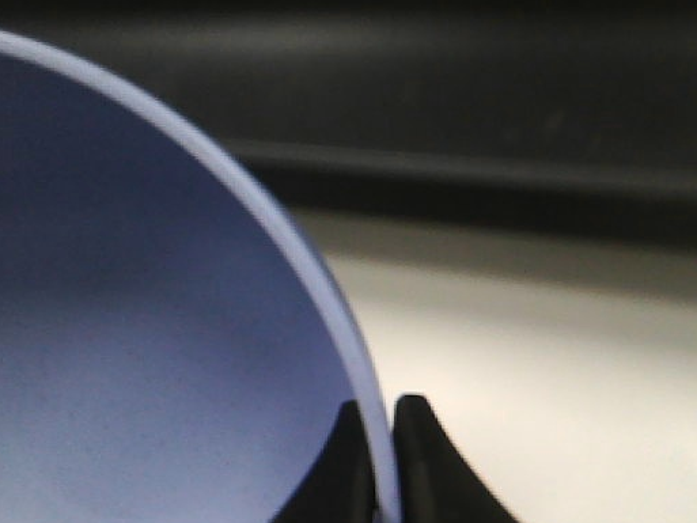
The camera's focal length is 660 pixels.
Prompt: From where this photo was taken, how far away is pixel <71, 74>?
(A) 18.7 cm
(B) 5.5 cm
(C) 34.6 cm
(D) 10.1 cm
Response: D

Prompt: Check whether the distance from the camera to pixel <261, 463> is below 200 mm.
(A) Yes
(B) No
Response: A

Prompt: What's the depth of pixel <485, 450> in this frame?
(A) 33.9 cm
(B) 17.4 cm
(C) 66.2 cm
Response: A

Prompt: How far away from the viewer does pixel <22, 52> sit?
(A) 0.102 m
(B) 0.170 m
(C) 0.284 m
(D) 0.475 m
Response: A

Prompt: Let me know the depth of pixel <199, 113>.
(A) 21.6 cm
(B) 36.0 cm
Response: B

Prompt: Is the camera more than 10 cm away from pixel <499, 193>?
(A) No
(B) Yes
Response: B

